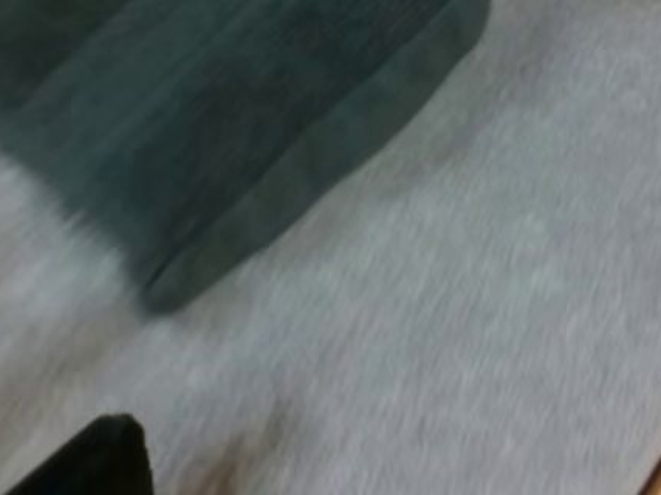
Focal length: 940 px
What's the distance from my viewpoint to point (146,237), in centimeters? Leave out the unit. 22
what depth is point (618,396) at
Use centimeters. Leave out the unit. 27
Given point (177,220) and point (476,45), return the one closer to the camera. point (177,220)
